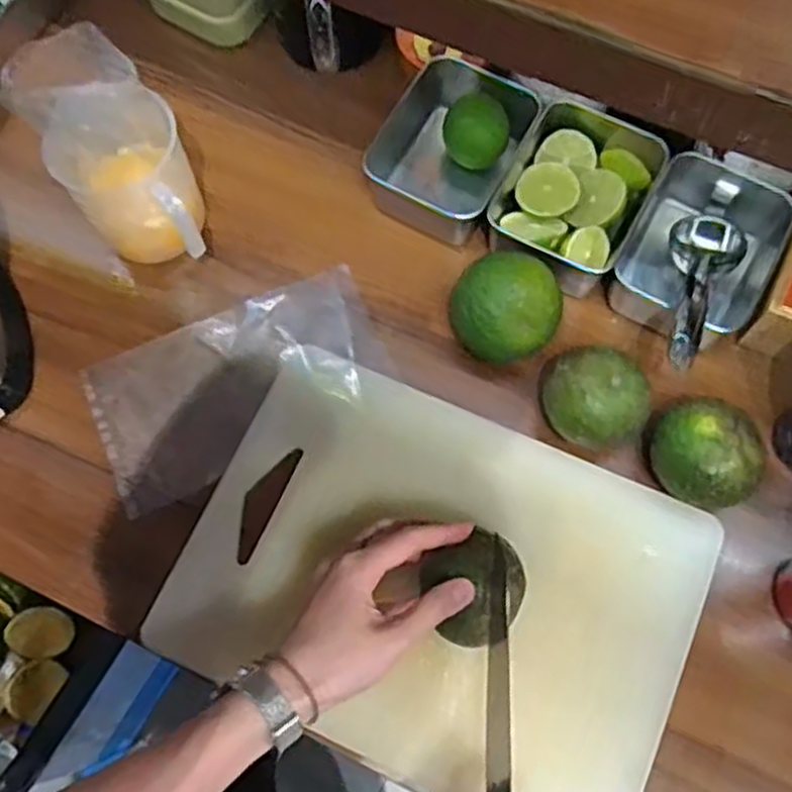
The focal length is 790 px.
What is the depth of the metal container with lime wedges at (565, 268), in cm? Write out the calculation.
Endpoints: (650, 133), (564, 295)
True size ≈ 14.8 cm
Size in the image = √((650 − 564)² + (295 − 133)²) = 183 px
Depth = focal length × true size ÷ size in the image = 790 × 14.8 ÷ 183 = 63.9 cm
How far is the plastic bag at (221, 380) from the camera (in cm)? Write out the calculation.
Endpoints: (103, 447), (369, 332)
True size ≈ 22.6 cm
Size in the image = √((369 − 103)² + (447 − 332)²) = 290 px
Depth = focal length × true size ÷ size in the image = 790 × 22.6 ÷ 290 = 61.6 cm
